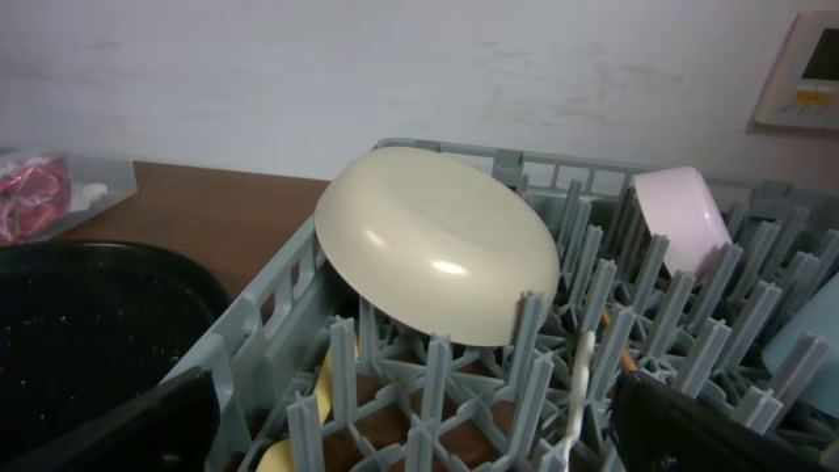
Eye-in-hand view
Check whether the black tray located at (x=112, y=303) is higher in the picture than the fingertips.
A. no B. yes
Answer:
B
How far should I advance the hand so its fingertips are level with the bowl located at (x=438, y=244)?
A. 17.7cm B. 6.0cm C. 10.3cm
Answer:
A
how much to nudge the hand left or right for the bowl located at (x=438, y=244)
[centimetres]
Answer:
1.4cm right
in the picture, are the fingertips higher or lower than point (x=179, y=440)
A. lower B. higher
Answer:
B
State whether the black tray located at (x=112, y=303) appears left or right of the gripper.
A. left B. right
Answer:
A
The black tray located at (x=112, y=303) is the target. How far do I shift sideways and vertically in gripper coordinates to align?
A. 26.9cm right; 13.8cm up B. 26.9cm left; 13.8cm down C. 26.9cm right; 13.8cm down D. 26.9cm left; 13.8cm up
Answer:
B
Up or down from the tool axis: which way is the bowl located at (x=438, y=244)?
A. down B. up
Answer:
A
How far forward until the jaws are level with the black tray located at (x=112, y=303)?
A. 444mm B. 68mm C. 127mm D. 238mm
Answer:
D
